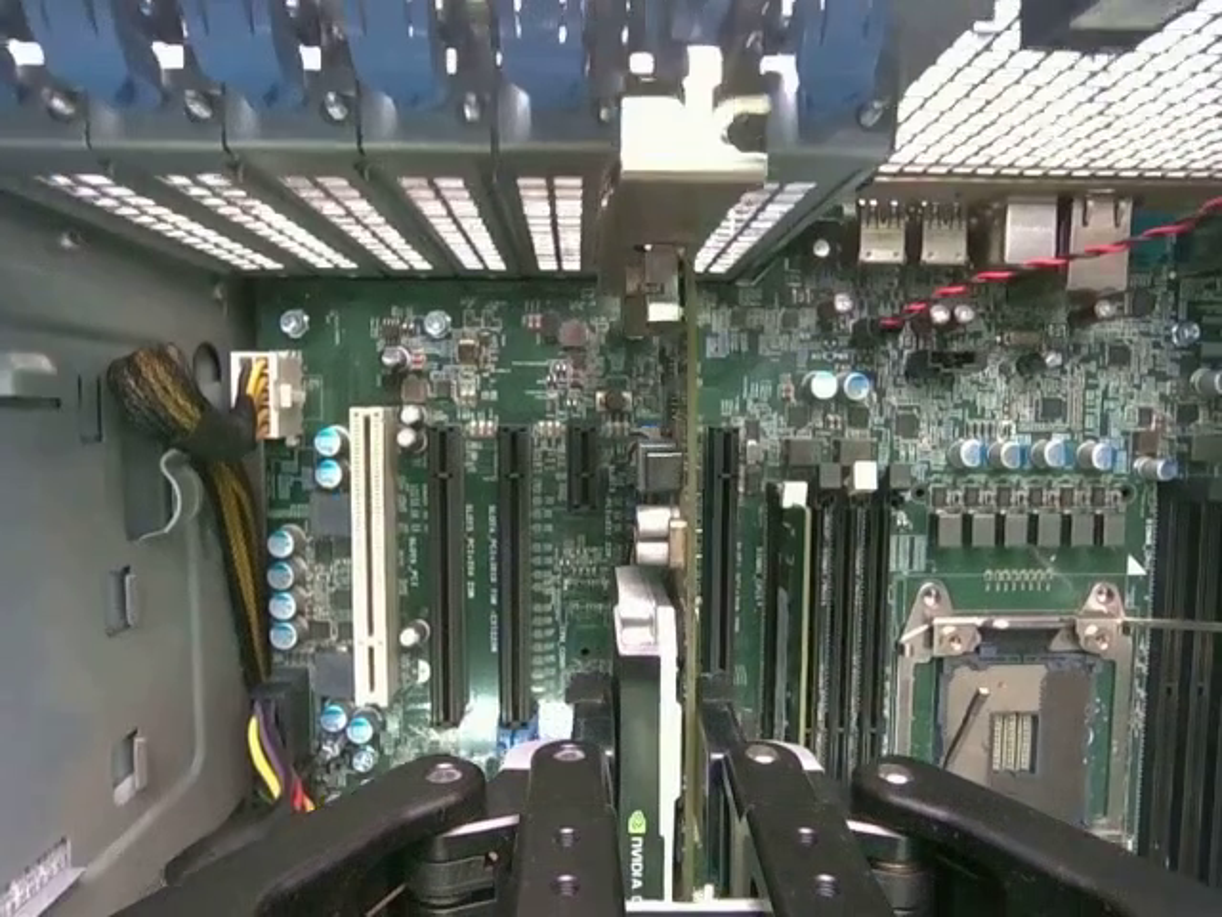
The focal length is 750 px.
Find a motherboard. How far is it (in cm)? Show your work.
Location: (927, 472)
Endpoints: (267, 484), (1153, 536)
Apparent span = √((1153 - 267)² + (536 - 484)²) = 888 px
True span ≈ 27.4 cm
Depth = focal length × true span / apparent span = 750 × 27.4 / 888 = 23.1 cm
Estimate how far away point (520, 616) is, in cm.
22.7
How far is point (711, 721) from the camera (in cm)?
12.8
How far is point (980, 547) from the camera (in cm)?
23.2
